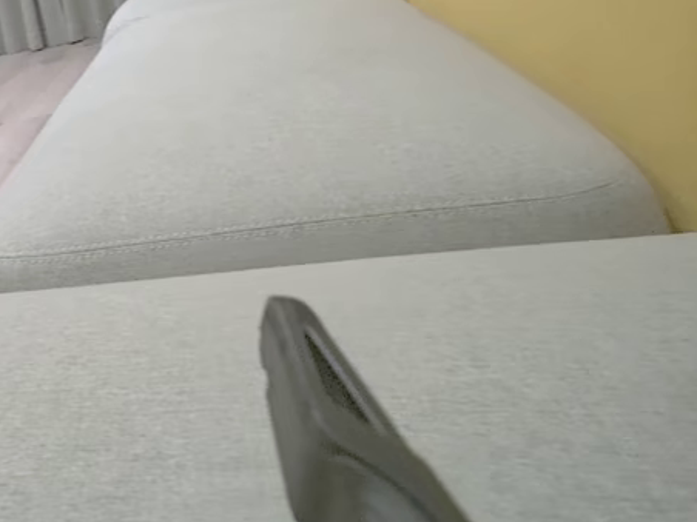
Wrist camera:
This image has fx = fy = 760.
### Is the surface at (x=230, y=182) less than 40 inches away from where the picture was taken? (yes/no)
yes

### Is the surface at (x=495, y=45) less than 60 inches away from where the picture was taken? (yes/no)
yes

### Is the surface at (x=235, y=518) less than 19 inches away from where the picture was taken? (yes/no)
yes

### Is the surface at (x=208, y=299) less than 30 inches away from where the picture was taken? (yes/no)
yes

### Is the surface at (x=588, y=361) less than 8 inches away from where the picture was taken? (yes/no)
no

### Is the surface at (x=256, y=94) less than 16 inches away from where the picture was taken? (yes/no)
no

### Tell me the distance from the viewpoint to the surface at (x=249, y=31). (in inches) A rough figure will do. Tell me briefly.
Close to 44 inches.

